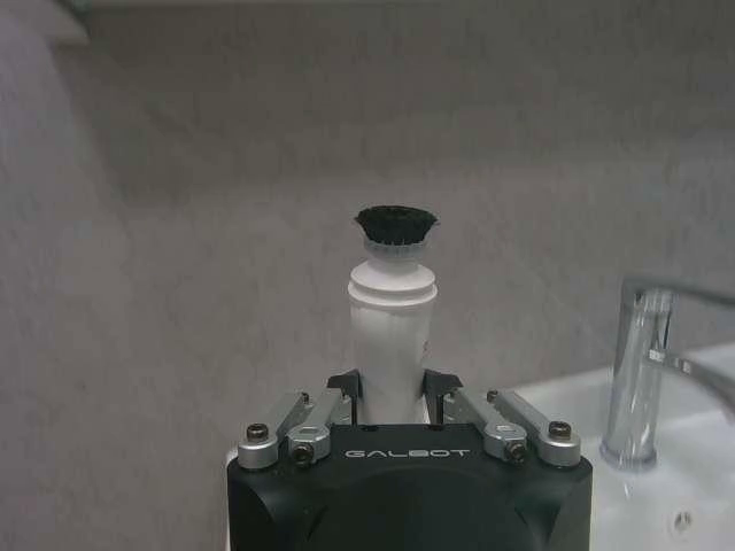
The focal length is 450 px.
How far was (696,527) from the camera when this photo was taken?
0.41 m

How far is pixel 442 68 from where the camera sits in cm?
41.4

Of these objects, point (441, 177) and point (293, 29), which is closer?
point (293, 29)

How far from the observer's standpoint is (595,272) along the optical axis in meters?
0.50

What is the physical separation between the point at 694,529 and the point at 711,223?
0.33m

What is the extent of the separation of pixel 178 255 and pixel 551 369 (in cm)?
41.3

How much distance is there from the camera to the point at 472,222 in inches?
17.94

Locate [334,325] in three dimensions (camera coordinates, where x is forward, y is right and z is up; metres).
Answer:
(0.449, -0.034, -0.044)

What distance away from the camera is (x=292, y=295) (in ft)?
1.43

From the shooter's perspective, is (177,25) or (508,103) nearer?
(177,25)

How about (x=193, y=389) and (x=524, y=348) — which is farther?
(x=524, y=348)

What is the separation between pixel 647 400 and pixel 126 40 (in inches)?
22.12

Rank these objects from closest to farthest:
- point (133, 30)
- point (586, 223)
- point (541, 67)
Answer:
1. point (133, 30)
2. point (541, 67)
3. point (586, 223)

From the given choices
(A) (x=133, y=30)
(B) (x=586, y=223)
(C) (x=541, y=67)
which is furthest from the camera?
(B) (x=586, y=223)

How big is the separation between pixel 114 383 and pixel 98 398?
0.02 metres

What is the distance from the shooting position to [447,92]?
42.0 centimetres

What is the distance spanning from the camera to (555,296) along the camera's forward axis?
0.49 metres

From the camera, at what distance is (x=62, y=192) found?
1.240 ft

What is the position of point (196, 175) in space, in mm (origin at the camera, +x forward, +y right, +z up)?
(394, -151, 93)

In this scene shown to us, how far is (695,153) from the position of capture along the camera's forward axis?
19.24 inches

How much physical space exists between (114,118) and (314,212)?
182 mm

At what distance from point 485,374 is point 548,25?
0.35m

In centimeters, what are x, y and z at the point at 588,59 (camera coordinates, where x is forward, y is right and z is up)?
(43.9, 21.4, 21.7)
